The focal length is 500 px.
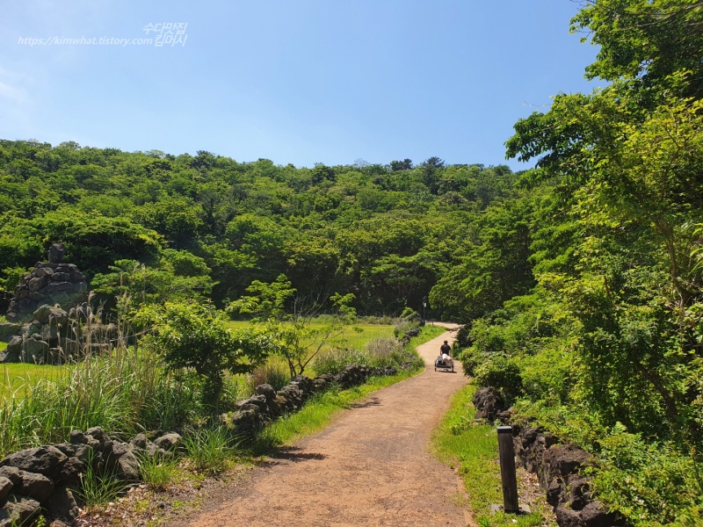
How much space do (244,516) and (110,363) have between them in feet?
11.2

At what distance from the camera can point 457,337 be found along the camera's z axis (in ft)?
93.7

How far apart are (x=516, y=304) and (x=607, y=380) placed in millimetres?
13008

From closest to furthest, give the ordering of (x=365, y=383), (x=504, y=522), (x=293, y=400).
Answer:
(x=504, y=522) → (x=293, y=400) → (x=365, y=383)

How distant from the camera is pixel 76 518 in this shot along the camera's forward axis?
4.94 meters

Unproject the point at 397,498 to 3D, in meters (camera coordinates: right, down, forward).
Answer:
(0.58, 2.97, 6.28)

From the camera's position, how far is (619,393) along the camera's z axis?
540 cm

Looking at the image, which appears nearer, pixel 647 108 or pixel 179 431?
pixel 179 431

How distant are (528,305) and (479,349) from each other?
3099 millimetres

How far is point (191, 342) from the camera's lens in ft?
26.9

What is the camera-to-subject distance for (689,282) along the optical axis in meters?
4.92

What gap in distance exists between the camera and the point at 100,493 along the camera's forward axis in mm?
5301

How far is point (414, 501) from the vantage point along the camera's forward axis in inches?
242

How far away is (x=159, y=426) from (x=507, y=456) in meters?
5.04

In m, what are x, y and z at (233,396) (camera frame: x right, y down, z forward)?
(-2.39, 2.70, 10.05)

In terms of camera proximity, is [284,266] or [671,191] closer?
[671,191]

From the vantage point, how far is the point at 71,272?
1217 inches

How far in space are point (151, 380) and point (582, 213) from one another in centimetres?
687

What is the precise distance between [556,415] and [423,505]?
2188mm

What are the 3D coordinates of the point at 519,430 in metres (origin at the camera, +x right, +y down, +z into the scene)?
(2.72, 2.70, 8.01)

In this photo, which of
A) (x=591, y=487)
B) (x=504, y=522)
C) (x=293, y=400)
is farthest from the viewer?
(x=293, y=400)

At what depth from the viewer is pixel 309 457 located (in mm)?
8133

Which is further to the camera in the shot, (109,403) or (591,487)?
(109,403)
